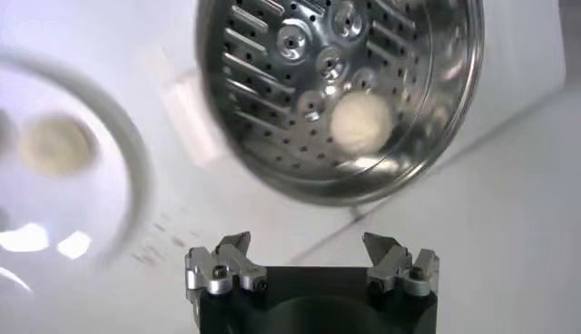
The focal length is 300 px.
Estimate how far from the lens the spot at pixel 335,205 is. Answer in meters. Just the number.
0.320
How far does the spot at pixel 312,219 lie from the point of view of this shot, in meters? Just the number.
0.571
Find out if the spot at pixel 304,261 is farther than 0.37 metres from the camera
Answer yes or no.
yes
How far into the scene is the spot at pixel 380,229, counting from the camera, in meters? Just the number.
0.607
